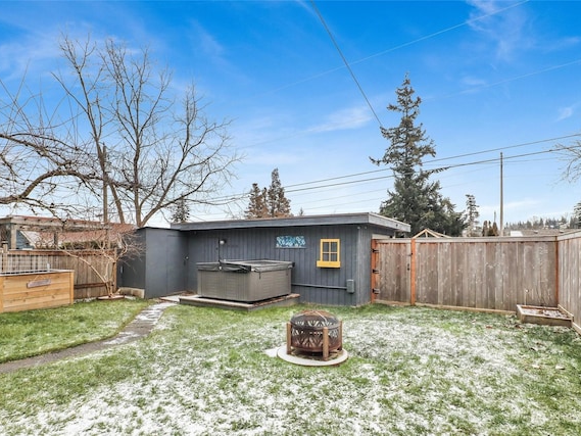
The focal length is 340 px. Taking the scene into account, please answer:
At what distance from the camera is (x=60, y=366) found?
384cm

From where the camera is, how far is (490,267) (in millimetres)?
7176

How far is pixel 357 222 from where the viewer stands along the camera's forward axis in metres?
7.71

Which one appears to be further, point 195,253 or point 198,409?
point 195,253

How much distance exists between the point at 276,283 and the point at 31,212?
5022mm

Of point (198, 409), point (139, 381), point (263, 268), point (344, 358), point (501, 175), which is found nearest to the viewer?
point (198, 409)

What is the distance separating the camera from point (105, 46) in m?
13.3

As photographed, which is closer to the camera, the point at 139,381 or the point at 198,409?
the point at 198,409

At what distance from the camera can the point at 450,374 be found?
3.58 metres

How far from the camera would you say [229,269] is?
25.0ft

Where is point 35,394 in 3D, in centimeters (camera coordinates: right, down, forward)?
(-239, 166, 308)

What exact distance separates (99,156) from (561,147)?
9701 mm

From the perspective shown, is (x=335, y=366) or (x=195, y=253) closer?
(x=335, y=366)

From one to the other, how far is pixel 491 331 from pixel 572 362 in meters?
1.54

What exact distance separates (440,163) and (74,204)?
788 inches

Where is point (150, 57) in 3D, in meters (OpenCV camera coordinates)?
(-5.90, -6.74, 13.99)

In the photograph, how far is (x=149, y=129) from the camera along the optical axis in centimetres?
1464

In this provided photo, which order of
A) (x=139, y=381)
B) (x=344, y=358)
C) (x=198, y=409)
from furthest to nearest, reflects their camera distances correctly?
(x=344, y=358) → (x=139, y=381) → (x=198, y=409)

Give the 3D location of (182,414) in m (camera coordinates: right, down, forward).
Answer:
(-0.90, 1.62, 2.75)

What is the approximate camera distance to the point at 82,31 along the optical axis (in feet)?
34.6

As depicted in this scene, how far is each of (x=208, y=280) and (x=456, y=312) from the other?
549 cm

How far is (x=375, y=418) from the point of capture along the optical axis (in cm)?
270

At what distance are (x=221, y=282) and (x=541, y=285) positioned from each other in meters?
6.57
